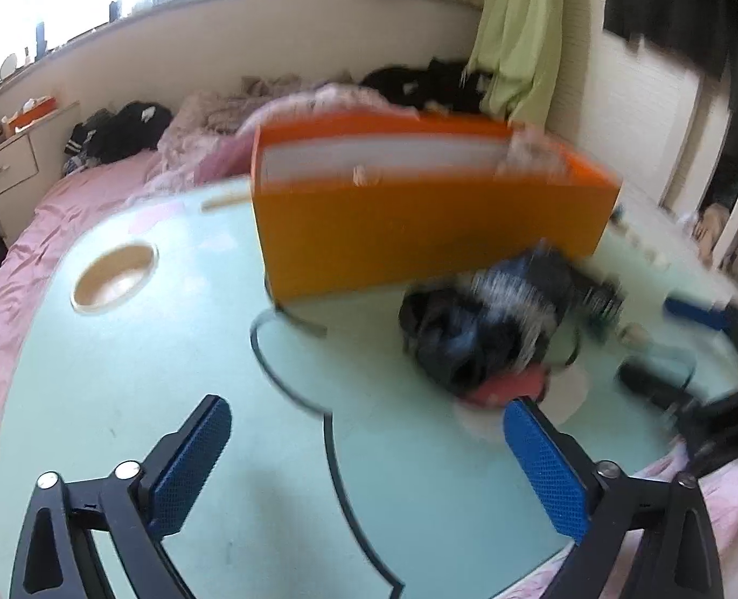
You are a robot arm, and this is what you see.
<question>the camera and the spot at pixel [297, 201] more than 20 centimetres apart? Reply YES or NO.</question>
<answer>NO.</answer>
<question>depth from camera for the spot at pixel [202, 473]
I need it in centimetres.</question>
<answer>I'd say 7.8 centimetres.</answer>
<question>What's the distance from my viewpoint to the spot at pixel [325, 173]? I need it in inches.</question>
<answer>Depth: 9.5 inches.</answer>
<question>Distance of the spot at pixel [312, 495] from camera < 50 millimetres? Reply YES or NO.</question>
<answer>NO.</answer>
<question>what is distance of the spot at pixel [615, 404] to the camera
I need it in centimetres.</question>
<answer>Maybe 12.7 centimetres.</answer>
